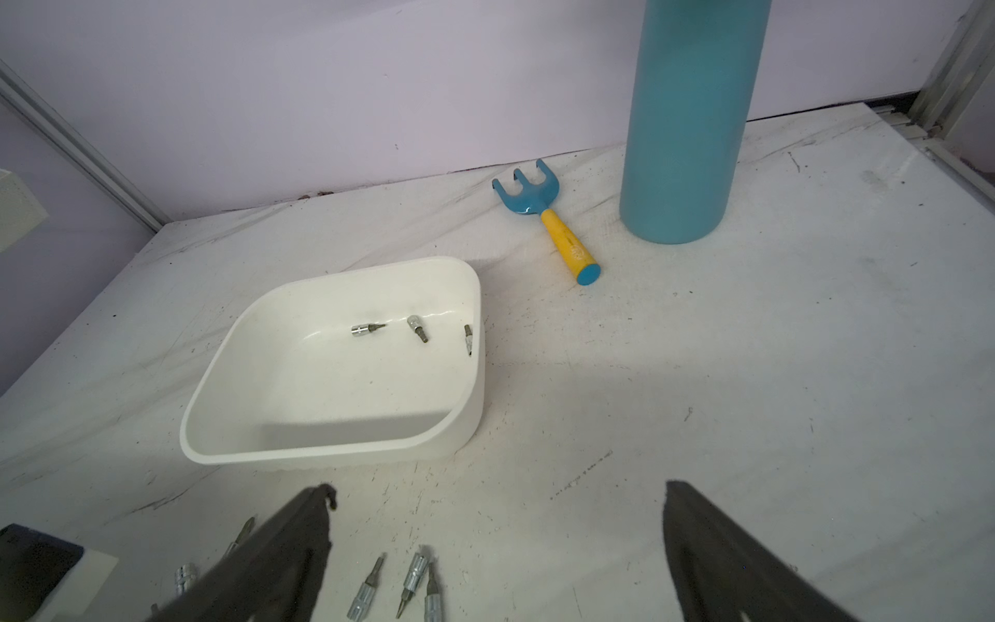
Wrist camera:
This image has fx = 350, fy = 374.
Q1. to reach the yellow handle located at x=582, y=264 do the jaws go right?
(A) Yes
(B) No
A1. A

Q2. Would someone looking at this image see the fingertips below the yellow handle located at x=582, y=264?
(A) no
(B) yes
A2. B

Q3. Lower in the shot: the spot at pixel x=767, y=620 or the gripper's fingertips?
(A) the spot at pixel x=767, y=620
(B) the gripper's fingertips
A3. A

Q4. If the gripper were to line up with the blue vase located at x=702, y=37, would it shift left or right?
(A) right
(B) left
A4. A

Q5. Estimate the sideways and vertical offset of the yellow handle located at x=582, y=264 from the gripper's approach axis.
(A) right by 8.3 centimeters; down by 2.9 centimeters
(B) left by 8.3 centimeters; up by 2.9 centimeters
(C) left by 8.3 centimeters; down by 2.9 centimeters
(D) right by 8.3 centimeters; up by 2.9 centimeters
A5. A

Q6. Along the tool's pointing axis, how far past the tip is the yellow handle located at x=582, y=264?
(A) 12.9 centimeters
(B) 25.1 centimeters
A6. B

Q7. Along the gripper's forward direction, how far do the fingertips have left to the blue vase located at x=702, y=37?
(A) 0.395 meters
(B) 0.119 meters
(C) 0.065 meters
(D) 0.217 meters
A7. D

